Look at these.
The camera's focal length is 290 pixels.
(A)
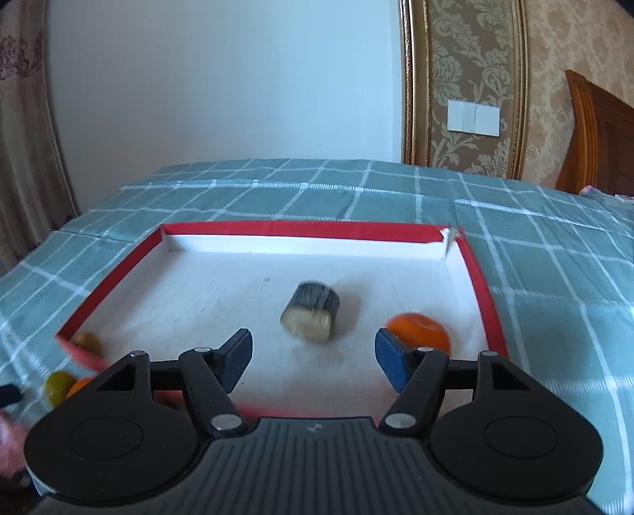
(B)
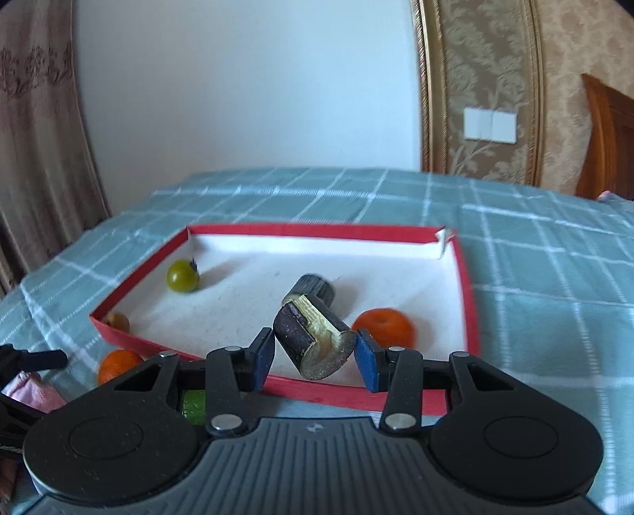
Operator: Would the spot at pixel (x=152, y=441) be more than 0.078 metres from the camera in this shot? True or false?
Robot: False
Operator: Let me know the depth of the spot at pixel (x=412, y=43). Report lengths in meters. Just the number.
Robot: 0.633
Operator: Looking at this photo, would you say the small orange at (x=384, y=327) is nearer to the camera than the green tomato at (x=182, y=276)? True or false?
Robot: True
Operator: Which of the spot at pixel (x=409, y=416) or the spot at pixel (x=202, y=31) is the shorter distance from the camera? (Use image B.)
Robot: spot at pixel (x=409, y=416)
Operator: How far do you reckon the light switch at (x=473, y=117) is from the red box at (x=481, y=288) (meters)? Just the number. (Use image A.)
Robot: 0.709
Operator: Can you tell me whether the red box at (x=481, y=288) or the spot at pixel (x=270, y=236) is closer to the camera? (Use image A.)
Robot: red box at (x=481, y=288)
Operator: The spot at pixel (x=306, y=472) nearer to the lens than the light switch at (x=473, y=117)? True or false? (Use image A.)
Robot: True
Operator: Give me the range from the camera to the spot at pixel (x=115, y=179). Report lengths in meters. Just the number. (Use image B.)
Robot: 0.980
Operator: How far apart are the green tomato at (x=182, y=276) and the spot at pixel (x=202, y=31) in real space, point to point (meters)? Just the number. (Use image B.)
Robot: 0.882
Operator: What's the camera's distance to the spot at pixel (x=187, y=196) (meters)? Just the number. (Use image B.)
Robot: 0.599
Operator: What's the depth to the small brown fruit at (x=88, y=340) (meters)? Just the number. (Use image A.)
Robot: 0.175
